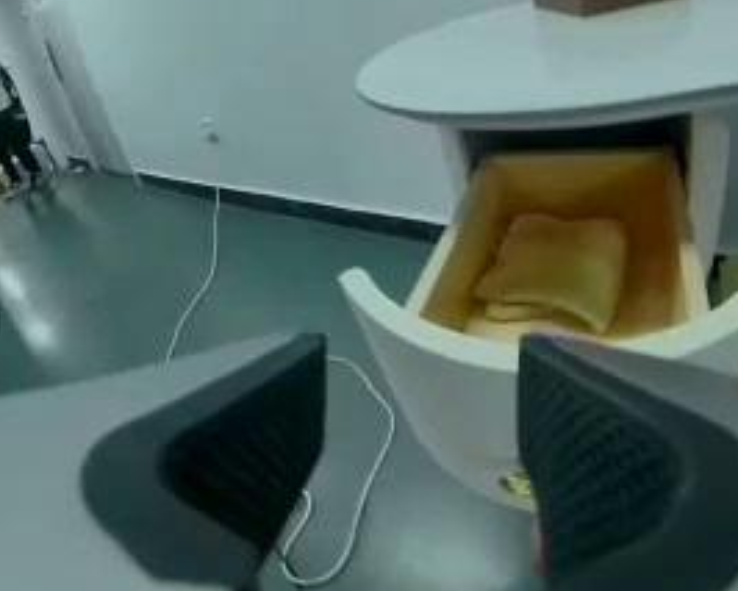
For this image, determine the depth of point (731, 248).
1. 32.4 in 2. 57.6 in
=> 1
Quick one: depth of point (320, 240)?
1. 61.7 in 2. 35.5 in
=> 1
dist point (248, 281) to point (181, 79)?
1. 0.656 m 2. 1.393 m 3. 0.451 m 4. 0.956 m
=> 4
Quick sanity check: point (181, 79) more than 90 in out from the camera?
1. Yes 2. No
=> 2
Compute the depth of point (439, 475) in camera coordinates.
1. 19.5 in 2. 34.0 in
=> 2
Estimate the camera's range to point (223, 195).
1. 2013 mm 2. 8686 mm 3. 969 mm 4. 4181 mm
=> 1
